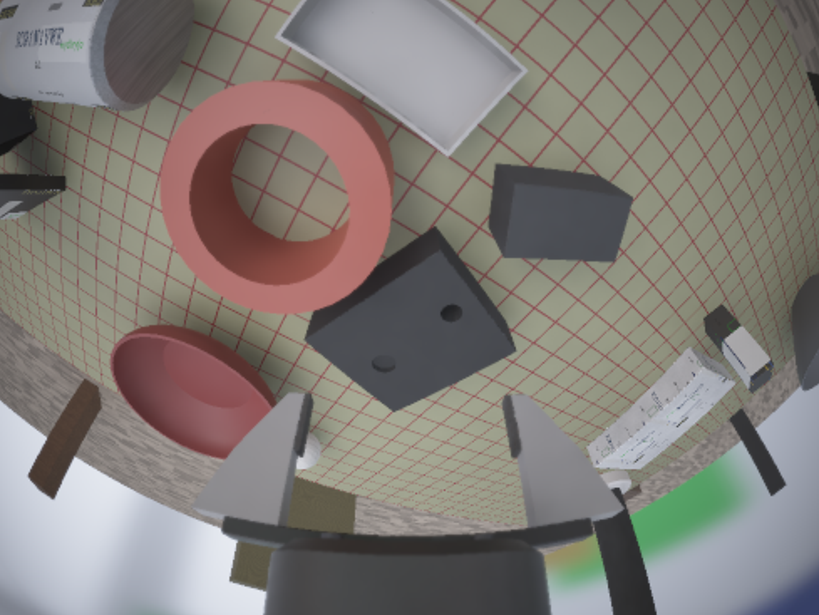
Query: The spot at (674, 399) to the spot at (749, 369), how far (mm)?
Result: 88
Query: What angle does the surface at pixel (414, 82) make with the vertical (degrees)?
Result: 90
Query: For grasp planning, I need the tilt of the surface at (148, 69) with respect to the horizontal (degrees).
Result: 90
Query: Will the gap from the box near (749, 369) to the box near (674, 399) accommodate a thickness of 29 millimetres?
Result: No.
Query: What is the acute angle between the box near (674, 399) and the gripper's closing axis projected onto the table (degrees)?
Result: 68
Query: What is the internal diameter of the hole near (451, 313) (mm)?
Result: 12
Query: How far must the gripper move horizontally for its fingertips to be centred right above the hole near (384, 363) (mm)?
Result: 59
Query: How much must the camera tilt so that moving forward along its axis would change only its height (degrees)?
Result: 36
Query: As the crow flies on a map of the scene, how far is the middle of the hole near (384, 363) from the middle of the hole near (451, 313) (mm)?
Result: 55
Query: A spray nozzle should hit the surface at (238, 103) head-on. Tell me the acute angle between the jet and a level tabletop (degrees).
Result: 90
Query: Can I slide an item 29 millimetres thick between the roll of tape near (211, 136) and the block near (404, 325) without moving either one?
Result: No.
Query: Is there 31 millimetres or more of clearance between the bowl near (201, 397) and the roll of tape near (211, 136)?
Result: Yes.
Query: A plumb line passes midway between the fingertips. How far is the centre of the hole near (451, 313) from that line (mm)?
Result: 31
